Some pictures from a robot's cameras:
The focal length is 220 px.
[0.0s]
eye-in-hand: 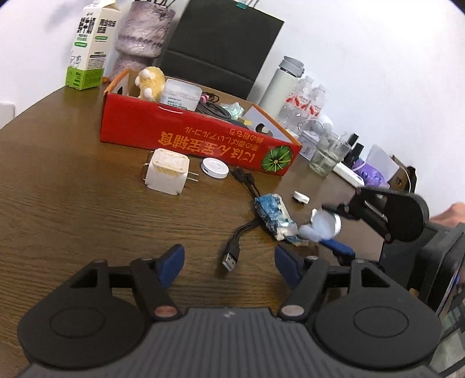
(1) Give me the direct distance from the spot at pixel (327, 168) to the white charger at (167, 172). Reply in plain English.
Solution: ~439mm
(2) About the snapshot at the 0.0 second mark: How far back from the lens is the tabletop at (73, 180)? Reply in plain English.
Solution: The tabletop at (73, 180) sits about 186mm away.
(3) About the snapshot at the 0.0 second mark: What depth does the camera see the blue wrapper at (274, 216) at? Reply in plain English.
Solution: Maybe 249mm.
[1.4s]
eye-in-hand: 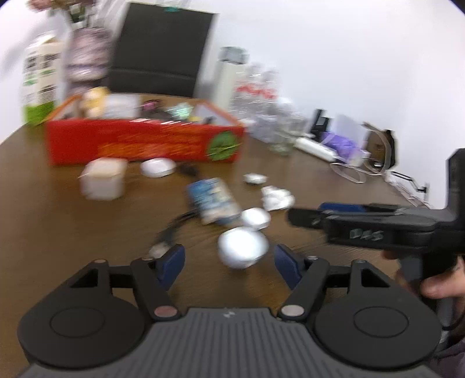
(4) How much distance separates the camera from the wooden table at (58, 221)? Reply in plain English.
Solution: It's roughly 173mm from the lens.
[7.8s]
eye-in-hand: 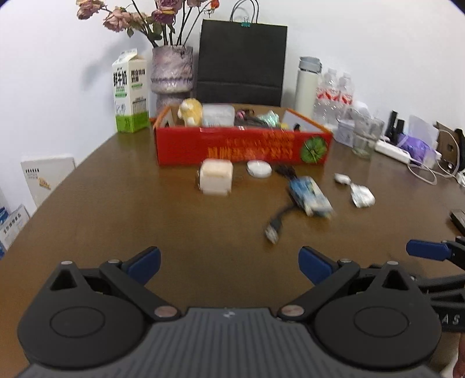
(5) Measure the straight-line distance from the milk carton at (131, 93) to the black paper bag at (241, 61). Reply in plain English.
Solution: Close to 316mm.
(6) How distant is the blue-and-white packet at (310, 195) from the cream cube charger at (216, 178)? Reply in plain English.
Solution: My estimate is 127mm.
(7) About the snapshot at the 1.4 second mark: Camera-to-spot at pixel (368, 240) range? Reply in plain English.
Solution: About 127mm.
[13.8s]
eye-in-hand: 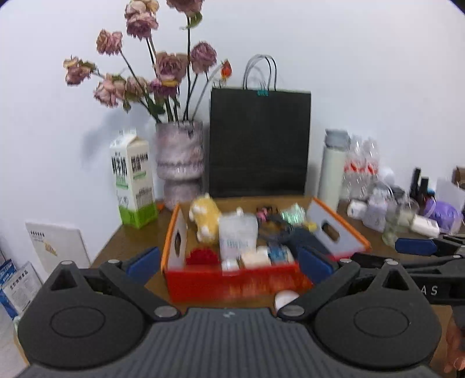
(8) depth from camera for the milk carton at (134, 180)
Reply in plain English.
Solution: Maybe 450mm.
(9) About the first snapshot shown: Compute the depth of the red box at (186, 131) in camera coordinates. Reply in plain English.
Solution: Roughly 282mm from the viewpoint.
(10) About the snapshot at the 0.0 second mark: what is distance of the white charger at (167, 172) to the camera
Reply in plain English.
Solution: About 218mm from the camera.
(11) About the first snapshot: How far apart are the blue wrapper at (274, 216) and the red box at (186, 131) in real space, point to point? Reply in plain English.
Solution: I get 160mm.
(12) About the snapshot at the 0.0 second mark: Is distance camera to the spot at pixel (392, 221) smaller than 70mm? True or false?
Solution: False
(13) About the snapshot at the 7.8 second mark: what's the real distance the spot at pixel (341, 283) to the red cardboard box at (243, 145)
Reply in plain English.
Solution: I'd say 310mm.
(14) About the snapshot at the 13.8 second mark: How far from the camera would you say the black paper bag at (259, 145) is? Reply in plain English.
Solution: It's roughly 521mm from the lens.
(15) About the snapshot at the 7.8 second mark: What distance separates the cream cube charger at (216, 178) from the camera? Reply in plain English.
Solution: It's roughly 287mm from the lens.
